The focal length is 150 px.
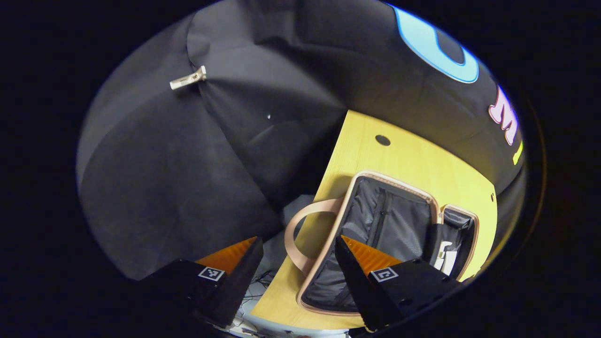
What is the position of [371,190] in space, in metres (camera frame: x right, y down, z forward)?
(0.126, 0.040, 0.264)

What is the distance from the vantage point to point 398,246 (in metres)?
0.21

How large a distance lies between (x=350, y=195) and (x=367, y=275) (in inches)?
7.45

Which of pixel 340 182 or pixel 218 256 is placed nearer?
pixel 218 256

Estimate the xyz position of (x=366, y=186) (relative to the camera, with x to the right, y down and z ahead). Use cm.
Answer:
(11.6, 3.0, 26.5)

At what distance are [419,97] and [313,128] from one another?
0.38 meters

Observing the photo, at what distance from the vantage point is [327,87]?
0.38 m

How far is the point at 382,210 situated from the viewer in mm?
252

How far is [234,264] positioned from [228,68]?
437 millimetres

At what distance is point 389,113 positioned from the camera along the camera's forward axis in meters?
0.39

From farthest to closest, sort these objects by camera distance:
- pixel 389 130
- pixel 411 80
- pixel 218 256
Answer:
1. pixel 389 130
2. pixel 411 80
3. pixel 218 256

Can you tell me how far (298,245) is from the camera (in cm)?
25.5

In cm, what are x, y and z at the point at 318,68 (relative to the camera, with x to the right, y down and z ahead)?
(3.8, -31.3, 31.5)

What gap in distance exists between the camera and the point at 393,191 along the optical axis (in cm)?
26.6

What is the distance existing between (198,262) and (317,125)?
0.53 metres

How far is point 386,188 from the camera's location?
26.9 cm

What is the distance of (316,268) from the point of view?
0.17 metres

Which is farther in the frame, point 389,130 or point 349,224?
point 389,130

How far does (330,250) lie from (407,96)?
1.494 ft

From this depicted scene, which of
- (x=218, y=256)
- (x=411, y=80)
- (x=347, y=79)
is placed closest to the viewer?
(x=218, y=256)

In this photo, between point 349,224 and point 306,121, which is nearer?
point 349,224

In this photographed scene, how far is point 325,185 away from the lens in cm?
35.5

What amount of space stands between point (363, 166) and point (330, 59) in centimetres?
33.5
